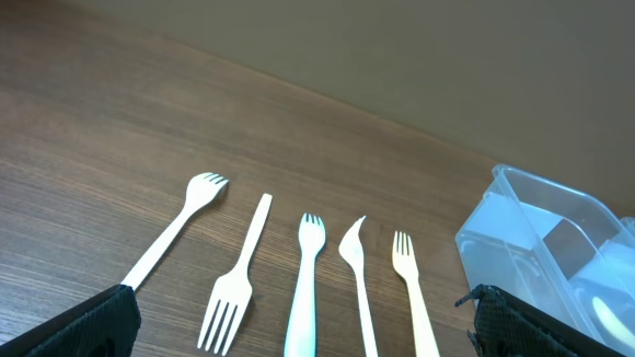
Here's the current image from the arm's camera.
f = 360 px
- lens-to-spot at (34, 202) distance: 27.1 centimetres
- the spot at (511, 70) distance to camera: 55.8 centimetres
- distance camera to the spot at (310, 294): 28.9 centimetres
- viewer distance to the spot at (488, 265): 34.8 centimetres
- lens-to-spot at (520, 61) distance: 54.9 centimetres
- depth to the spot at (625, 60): 52.9 centimetres
